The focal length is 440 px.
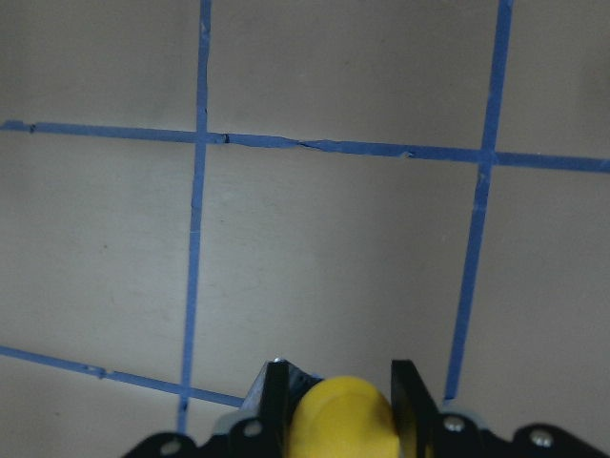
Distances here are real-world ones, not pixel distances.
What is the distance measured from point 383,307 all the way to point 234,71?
9.24 inches

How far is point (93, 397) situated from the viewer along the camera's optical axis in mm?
452

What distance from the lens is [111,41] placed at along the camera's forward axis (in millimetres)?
398

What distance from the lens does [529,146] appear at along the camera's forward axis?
32.8 centimetres

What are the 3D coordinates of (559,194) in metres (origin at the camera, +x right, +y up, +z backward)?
(0.187, 0.026, -0.328)

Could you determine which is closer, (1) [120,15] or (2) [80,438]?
(1) [120,15]

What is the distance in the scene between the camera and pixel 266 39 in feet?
1.20

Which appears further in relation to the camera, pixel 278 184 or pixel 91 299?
pixel 91 299

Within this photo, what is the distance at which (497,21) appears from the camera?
0.32m

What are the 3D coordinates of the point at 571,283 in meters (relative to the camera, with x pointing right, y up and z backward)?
(0.200, -0.041, -0.334)

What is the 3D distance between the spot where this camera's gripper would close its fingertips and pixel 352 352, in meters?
0.23

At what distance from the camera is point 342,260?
1.224 feet

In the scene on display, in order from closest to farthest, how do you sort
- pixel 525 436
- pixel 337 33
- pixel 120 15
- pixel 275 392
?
pixel 525 436 → pixel 275 392 → pixel 337 33 → pixel 120 15

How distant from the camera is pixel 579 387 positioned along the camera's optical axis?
1.120ft

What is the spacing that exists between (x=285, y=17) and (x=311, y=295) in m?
0.23

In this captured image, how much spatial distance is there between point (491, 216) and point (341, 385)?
241mm

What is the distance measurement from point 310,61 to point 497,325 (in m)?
0.26

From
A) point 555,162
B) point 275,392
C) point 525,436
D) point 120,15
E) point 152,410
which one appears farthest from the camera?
point 152,410

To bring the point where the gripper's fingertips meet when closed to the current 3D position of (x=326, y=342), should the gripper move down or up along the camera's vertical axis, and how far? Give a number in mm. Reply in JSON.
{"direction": "down", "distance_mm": 41}

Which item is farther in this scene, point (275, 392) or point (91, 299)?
point (91, 299)

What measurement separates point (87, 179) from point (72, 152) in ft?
0.10

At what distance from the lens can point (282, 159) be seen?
375 millimetres

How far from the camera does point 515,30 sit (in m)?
0.32

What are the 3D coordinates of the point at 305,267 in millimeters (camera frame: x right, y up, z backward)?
(-1, -33, -382)

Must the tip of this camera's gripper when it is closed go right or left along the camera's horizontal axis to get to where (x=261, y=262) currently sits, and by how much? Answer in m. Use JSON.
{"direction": "left", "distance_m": 0.052}

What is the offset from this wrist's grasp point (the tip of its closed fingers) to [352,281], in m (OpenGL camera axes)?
(0.026, 0.013, -0.213)

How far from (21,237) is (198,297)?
202 millimetres
